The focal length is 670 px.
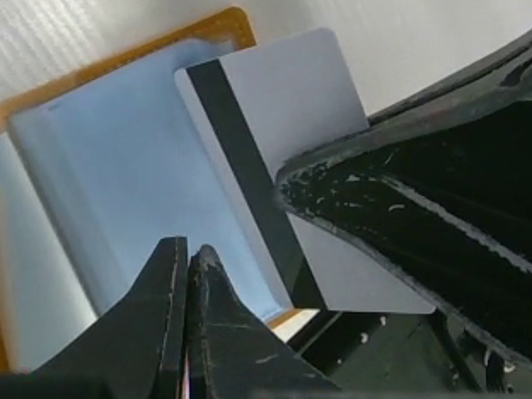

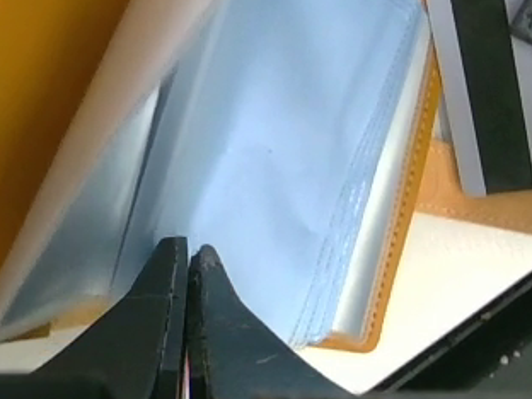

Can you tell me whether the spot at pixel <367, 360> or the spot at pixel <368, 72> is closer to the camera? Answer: the spot at pixel <368, 72>
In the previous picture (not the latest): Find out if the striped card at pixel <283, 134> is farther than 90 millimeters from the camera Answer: yes
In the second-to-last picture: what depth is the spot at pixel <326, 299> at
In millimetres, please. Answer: The depth is 209 millimeters.
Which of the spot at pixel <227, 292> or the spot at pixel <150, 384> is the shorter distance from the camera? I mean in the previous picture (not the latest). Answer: The closer one is the spot at pixel <150, 384>.
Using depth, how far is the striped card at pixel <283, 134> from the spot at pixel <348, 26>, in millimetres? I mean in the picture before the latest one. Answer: Close to 71 millimeters.
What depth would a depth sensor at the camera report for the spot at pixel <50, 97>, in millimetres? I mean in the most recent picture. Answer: 122 millimeters or so.
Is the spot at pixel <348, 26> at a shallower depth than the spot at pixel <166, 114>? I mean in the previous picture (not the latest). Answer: no
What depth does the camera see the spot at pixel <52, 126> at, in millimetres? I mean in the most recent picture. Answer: 125 millimeters, roughly.
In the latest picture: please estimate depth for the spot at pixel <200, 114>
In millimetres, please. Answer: Its depth is about 144 millimeters.
